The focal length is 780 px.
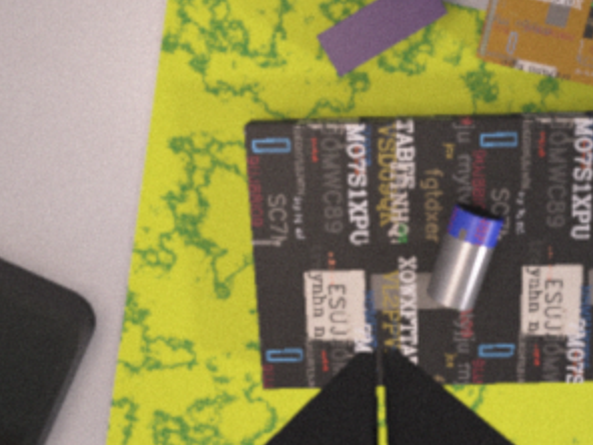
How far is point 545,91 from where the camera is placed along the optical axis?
0.410 meters

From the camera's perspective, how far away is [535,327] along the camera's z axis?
421 mm

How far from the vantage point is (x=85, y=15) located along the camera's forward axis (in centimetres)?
42.9

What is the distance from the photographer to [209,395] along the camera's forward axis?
0.478m

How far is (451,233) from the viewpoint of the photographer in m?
0.392

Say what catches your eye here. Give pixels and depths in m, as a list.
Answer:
- block [381,25]: 0.382 m
- battery [463,255]: 0.388 m
- book [389,219]: 0.414 m

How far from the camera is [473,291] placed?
39.6cm
